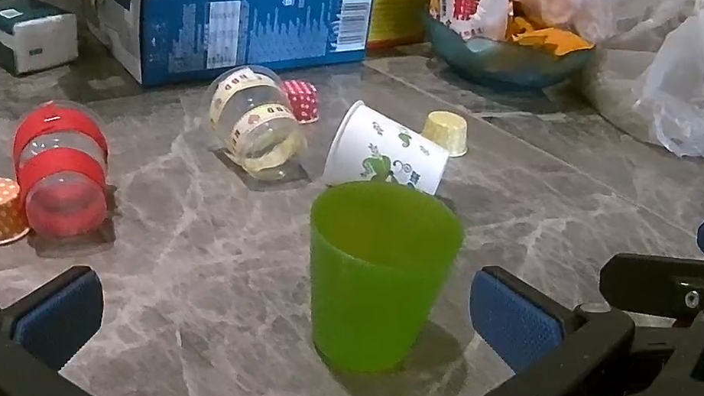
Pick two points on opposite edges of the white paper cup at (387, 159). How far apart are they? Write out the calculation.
Actual size ≈ 8.2 cm
Opposite edges: (334, 139), (440, 179)
Apparent size = √((440 - 334)² + (179 - 139)²) = 113 px
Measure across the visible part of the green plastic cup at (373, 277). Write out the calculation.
Actual size ≈ 6.3 cm
Opposite edges: (311, 277), (446, 277)
Apparent size = 446 - 311 = 135 px
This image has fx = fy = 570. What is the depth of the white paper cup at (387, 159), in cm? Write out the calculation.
Distance from the camera = focal length · actual size / apparent size = 570 · 8.2 / 113 = 41.4 cm
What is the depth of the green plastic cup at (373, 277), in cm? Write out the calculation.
Distance from the camera = focal length · actual size / apparent size = 570 · 6.3 / 135 = 26.6 cm
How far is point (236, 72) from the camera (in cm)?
46.4
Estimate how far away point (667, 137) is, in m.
0.56
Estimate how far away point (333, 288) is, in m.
0.26
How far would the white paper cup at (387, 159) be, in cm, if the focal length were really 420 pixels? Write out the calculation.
Distance from the camera = focal length · actual size / apparent size = 420 · 8.2 / 113 = 30.5 cm
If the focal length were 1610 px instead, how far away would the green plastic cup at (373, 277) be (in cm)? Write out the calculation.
Distance from the camera = focal length · actual size / apparent size = 1610 · 6.3 / 135 = 75.1 cm
